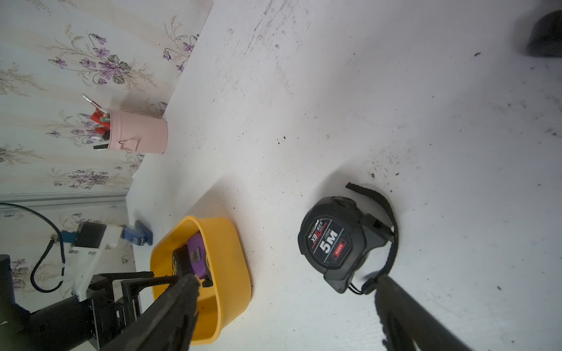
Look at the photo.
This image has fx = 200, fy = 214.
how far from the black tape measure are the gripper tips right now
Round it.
9 centimetres
